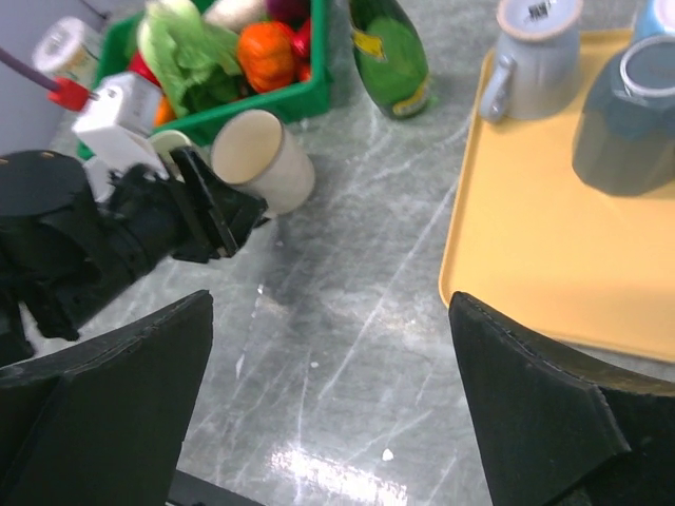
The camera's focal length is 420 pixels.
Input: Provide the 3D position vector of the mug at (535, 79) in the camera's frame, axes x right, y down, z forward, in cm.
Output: 16.9, -15.2, 36.6
